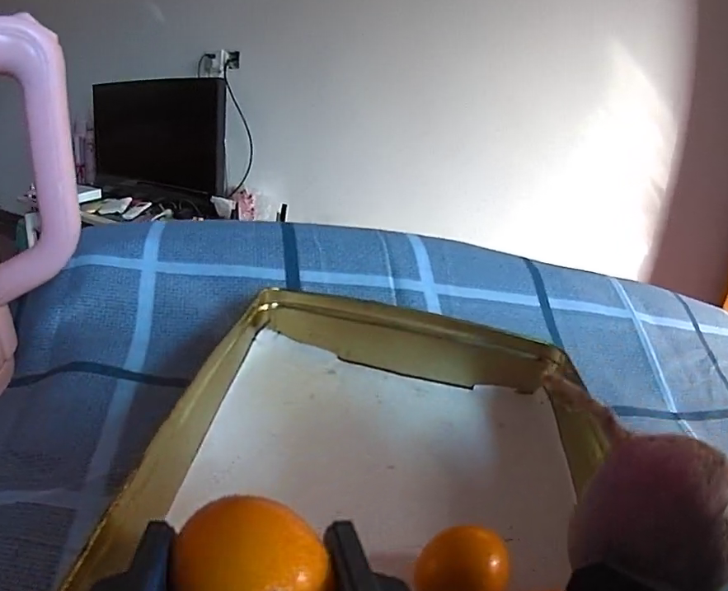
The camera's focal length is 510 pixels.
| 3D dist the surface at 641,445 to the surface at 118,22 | 98 in |
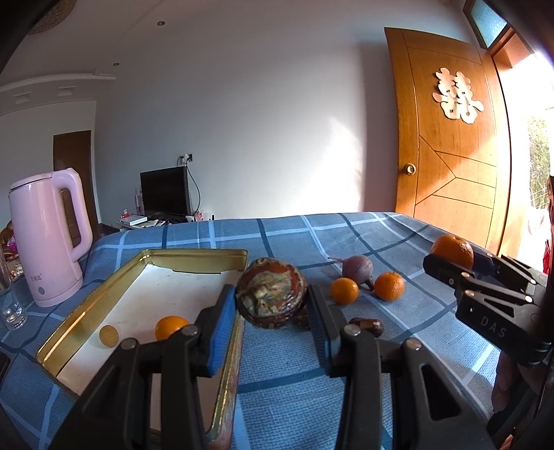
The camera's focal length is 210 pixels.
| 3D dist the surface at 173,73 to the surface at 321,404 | 101 in |
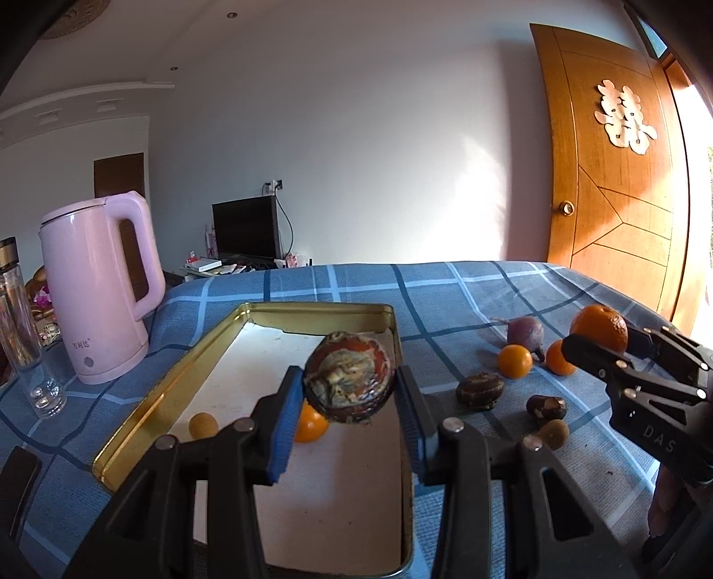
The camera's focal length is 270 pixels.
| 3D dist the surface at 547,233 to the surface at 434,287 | 40 in |
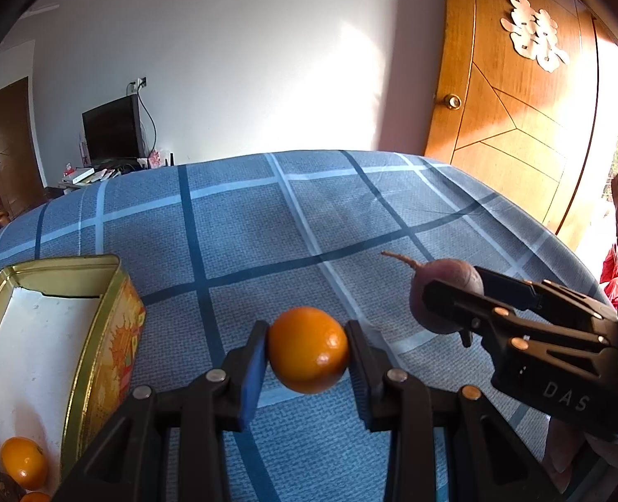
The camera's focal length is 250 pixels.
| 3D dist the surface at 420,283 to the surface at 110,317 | 7 in |
